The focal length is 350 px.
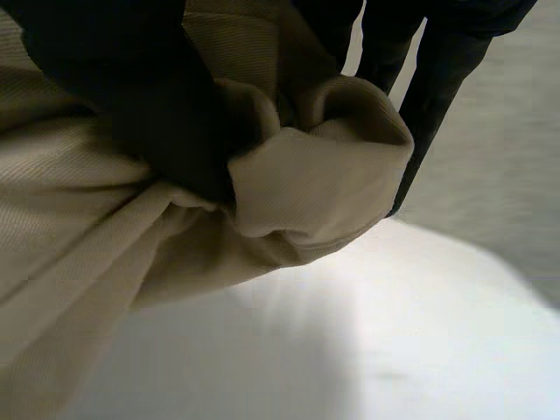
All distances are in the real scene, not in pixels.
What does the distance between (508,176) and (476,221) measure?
0.086 m

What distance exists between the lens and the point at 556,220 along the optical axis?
54.1 centimetres

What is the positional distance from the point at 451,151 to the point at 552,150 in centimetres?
14.2

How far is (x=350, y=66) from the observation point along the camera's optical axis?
0.530 meters

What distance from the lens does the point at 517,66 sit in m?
0.489

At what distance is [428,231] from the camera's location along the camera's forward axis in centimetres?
54.2

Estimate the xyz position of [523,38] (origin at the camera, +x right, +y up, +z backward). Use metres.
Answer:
(0.345, 0.235, -0.477)

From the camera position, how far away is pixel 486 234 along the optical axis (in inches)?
22.40

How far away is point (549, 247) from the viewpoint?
0.556 metres

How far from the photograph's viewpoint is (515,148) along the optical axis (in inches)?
20.52

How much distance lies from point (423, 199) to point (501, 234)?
0.465 feet

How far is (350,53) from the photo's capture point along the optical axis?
0.523 m

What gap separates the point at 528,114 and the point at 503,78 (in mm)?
66

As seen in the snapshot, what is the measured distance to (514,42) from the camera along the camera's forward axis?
48.1 centimetres

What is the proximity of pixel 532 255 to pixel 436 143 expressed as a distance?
0.250 meters

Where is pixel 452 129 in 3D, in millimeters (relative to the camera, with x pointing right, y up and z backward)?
(272, 120, -531)

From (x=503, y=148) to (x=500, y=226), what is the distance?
0.421ft

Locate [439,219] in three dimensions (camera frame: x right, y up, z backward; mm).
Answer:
(273, -20, -576)
